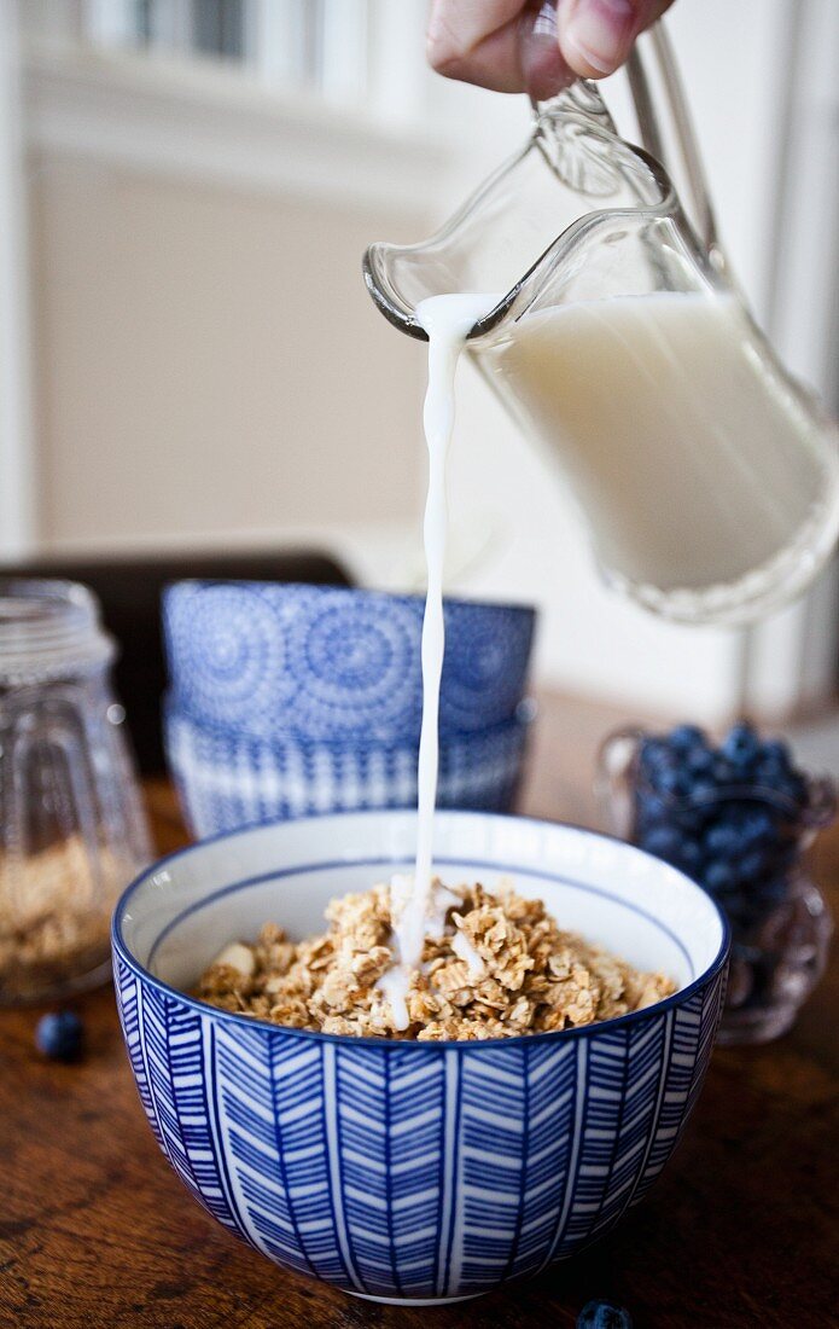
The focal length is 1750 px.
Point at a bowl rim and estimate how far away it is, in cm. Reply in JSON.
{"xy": [413, 1042], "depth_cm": 34.4}
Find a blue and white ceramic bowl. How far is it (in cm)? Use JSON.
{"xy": [415, 1110], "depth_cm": 34.7}
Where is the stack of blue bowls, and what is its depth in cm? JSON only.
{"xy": [333, 702], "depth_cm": 55.3}
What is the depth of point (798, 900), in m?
0.515
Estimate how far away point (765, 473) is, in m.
0.553
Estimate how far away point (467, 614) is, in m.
0.555
